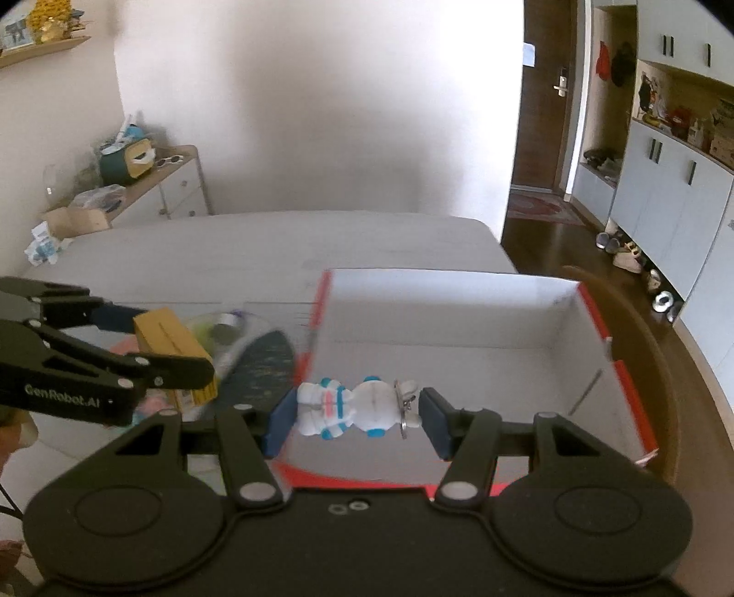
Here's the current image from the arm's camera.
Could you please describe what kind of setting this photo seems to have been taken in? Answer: It seems to be a room inside a home.
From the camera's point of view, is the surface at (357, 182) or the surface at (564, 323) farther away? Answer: surface at (357, 182)
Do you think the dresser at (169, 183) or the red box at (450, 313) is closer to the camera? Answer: red box
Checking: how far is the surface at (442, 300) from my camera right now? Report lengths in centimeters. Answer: 33.3
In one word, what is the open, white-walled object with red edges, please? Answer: Box
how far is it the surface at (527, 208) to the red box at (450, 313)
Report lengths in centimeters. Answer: 233.2
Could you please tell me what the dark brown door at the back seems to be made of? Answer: The door seems to be made of wood.
